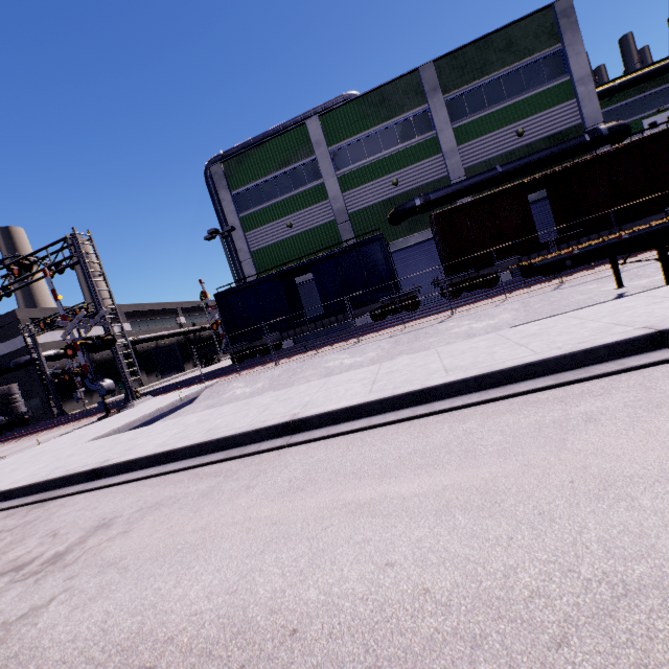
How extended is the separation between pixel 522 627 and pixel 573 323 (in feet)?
18.2

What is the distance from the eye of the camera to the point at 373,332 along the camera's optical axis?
15.6 m

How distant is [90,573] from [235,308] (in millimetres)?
18654

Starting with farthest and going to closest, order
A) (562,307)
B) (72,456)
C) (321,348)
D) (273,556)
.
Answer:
1. (321,348)
2. (562,307)
3. (72,456)
4. (273,556)

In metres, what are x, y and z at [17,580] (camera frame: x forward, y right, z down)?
(3.51, -3.33, 2.59)

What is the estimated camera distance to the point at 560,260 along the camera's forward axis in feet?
26.9

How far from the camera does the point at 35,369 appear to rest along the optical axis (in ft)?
104

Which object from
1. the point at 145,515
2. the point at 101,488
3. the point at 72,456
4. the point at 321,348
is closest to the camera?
the point at 145,515

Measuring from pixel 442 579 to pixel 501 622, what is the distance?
1.23 feet

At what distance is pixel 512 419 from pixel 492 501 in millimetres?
1405

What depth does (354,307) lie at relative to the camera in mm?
19234

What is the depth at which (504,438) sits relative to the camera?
10.7 ft

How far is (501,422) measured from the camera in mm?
3609

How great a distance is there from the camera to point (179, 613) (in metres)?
2.33

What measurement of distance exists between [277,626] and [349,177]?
25.1 m

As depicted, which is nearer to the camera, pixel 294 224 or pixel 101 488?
pixel 101 488

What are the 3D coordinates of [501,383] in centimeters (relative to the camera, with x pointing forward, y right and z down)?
(454, 226, 66)

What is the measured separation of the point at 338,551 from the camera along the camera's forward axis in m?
2.44

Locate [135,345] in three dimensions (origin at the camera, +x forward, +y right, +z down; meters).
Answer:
(42.41, -25.24, 1.39)

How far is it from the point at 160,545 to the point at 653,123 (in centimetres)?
4890

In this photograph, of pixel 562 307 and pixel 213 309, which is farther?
pixel 213 309

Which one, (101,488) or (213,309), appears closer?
(101,488)

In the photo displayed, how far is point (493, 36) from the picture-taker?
67.7ft
